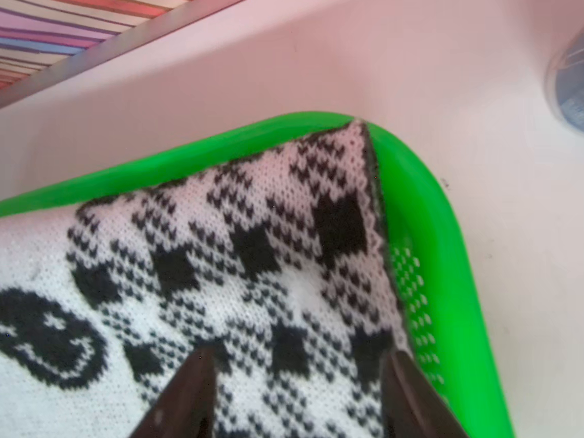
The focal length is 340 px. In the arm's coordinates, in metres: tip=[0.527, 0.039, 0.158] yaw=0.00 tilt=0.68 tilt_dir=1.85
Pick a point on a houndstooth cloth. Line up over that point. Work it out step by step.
Houndstooth cloth: pixel (16, 330)
Going straight down, the gripper lands at: (327, 343)
Offset right in the image: about -0.153 m
Offset up in the image: about -0.006 m (as if seen from straight overhead; perspective puts the point's pixel above the landing spot)
Image right, in the arm's axes = (cos(yaw), sin(yaw)) = (cos(0.00), sin(0.00)) = (1.000, 0.000)
Image up, in the arm's axes = (-sin(yaw), cos(yaw)) = (0.000, 1.000)
Move = offset right * image right + offset up * image up = -0.153 * (1.000, 0.000) + (-0.006) * (0.000, 1.000) = (-0.153, -0.006) m
Target = tip + move = (0.527, 0.039) + (-0.153, -0.006) = (0.374, 0.033) m
Distance to move = sqrt((-0.153)^2 + (-0.006)^2) = 0.153 m
Lined up before the move (within 0.02 m)? 0.153 >= 0.02, so no
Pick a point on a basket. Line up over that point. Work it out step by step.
Basket: pixel (446, 326)
Going straight down, the gripper lands at: (327, 343)
Offset right in the image: about 0.042 m
Offset up in the image: about 0.005 m
Image right, in the arm's axes = (cos(yaw), sin(yaw)) = (cos(0.00), sin(0.00)) = (1.000, 0.000)
Image up, in the arm's axes = (-sin(yaw), cos(yaw)) = (0.000, 1.000)
Move = offset right * image right + offset up * image up = 0.042 * (1.000, 0.000) + 0.005 * (0.000, 1.000) = (0.042, 0.005) m
Target = tip + move = (0.527, 0.039) + (0.042, 0.005) = (0.569, 0.044) m
Distance to move = sqrt(0.042^2 + 0.005^2) = 0.042 m
Lined up before the move (within 0.02 m)? 0.042 >= 0.02, so no
